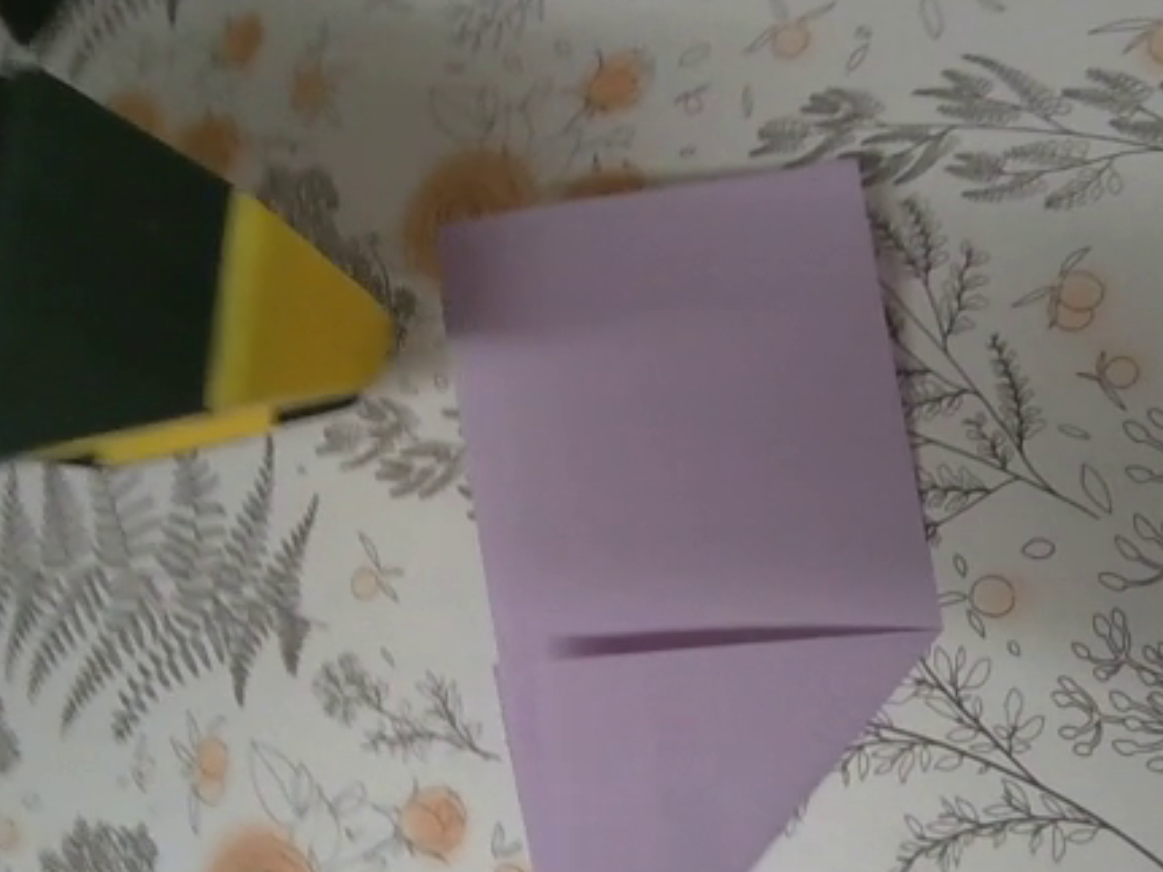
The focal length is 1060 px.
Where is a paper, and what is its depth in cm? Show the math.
Pixel: (702, 538)
Edges: (499, 650), (931, 581)
Span in the image = √((931 - 499)² + (650 - 581)²) = 437 px
Real span ≈ 10.7 cm
Depth = focal length × real span / span in the image = 1060 × 10.7 / 437 = 26.0 cm
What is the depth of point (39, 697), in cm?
32.0
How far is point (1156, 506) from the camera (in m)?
0.22
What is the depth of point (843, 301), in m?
0.25
